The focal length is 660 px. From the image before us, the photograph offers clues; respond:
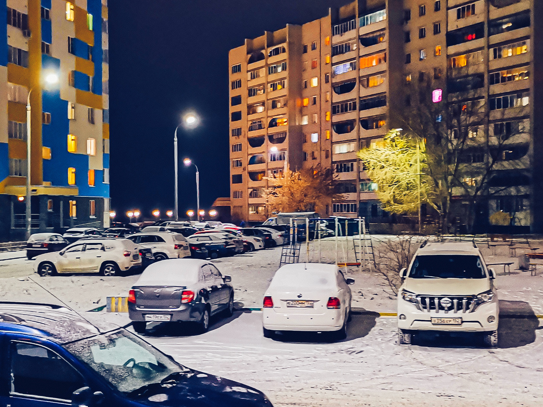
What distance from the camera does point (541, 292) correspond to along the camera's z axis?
20.5 m

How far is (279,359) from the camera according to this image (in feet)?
40.9

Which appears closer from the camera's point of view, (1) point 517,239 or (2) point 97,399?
(2) point 97,399

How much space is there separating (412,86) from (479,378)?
195 ft

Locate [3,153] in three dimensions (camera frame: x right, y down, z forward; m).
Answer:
(-20.67, -3.77, 51.44)

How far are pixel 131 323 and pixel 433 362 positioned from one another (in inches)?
303

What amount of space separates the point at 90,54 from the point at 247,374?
57.7 m

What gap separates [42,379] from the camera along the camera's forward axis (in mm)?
5982

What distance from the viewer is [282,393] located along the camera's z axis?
394 inches

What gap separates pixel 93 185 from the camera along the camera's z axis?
6267 centimetres

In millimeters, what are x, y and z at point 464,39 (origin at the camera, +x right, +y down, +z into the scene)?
(22197, -18713, 77624)

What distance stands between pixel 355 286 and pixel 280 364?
10998 mm

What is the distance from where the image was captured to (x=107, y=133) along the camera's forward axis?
66.9 metres

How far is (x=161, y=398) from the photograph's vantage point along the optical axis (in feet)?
19.7

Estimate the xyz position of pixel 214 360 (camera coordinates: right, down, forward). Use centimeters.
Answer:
(-107, 294, 1222)

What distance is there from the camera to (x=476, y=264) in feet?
47.9

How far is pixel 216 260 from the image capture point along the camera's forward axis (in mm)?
33404

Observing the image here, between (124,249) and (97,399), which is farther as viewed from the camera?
(124,249)

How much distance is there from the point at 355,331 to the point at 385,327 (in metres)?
0.83

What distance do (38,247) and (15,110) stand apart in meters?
20.6

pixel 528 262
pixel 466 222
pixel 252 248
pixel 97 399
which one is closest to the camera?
pixel 97 399

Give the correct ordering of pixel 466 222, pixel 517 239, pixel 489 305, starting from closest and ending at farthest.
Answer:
1. pixel 489 305
2. pixel 517 239
3. pixel 466 222
